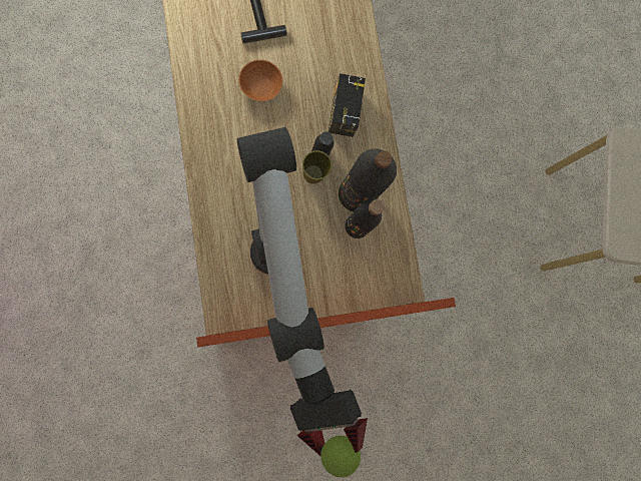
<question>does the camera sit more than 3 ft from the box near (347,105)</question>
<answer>yes</answer>
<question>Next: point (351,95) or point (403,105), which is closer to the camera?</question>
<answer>point (351,95)</answer>
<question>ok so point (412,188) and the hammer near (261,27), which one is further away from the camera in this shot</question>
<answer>point (412,188)</answer>
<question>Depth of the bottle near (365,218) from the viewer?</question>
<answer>approx. 4.5 ft</answer>
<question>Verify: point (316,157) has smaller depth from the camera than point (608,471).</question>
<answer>yes</answer>
